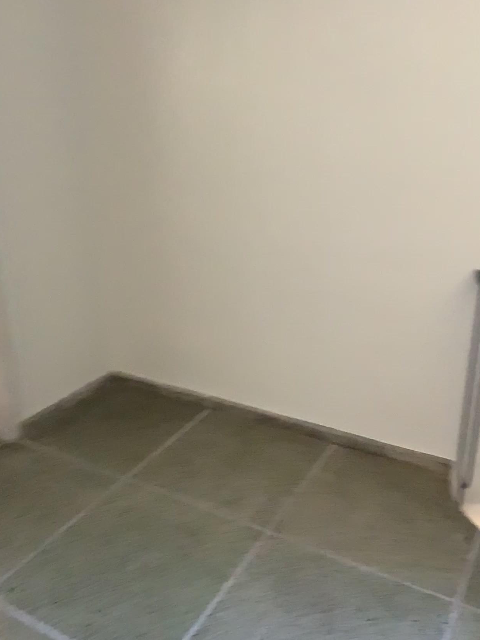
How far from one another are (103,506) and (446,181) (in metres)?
1.79

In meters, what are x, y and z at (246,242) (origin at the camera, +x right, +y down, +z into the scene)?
(0.03, -0.34, 2.74)

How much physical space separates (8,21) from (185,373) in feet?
5.76

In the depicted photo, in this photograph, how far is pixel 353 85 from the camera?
2.30 metres

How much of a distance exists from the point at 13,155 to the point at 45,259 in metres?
0.52

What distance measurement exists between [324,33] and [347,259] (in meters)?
0.86

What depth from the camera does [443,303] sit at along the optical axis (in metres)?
2.39

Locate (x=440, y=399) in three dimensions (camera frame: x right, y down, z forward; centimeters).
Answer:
(82, 32, 253)

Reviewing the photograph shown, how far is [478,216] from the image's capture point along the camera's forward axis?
2.23m

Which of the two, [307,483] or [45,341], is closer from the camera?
[307,483]

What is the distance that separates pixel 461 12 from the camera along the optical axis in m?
2.05

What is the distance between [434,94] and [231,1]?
0.89 metres

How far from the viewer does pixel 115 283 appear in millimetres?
3185

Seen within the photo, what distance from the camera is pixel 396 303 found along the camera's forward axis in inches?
98.0

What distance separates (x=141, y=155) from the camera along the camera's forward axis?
112 inches

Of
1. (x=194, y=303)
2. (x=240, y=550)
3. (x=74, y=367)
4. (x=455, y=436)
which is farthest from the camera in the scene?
(x=74, y=367)

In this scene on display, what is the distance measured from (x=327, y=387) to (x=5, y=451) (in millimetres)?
1479

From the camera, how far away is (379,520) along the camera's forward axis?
2.33m

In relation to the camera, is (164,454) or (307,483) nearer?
(307,483)

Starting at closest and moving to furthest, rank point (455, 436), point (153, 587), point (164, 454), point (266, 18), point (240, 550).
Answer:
point (153, 587) < point (240, 550) < point (266, 18) < point (455, 436) < point (164, 454)

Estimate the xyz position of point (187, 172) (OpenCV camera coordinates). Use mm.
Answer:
(-232, -659, 2759)

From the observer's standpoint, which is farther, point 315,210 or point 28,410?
point 28,410

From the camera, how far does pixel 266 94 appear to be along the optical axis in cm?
247
